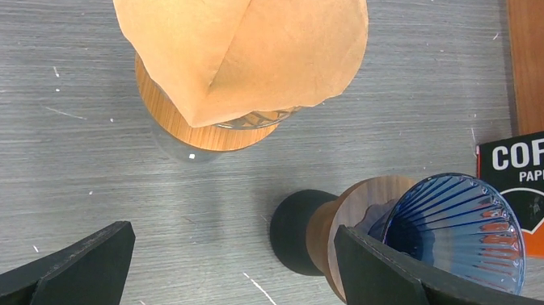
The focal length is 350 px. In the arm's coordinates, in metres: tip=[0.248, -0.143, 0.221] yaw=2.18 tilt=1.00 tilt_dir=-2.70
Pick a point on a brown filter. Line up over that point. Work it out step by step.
Brown filter: pixel (242, 52)
Where the gripper would land: (184, 230)
Error right in the image ≈ 0.017 m
Error up in the image ≈ 0.106 m
Image right, in the arm's axes = (cos(yaw), sin(yaw)) = (cos(2.18), sin(2.18)) = (-0.572, 0.820)
Image up, in the arm's axes = (-sin(yaw), cos(yaw)) = (-0.820, -0.572)
Move = error right × image right + error up × image up = 0.017 × (-0.572, 0.820) + 0.106 × (-0.820, -0.572) = (-0.097, -0.047) m
New position = tip + move = (0.248, -0.143) + (-0.097, -0.047) = (0.151, -0.190) m
Distance to move = √((-0.097)² + (-0.047)²) = 0.108 m
Already lined up (within 0.02 m)? 0.108 ≥ 0.02, so no
